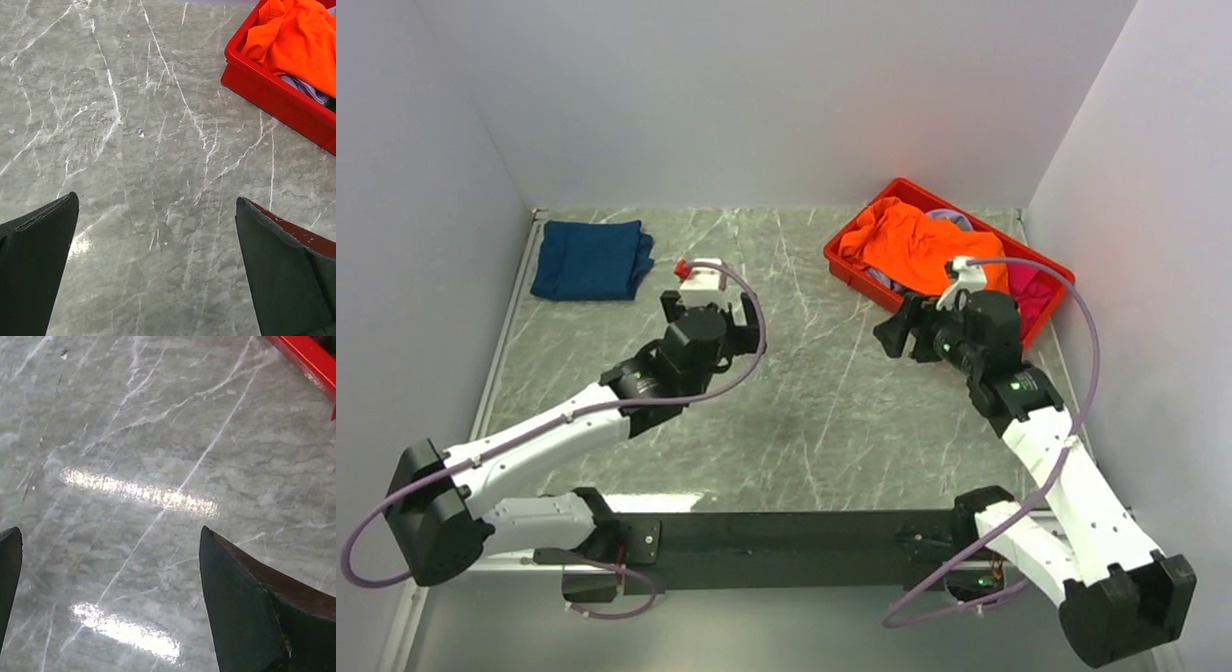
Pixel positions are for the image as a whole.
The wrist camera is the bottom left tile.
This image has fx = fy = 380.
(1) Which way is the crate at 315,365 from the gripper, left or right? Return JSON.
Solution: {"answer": "right"}
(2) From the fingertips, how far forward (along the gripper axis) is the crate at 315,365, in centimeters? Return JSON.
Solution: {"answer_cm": 14.5}
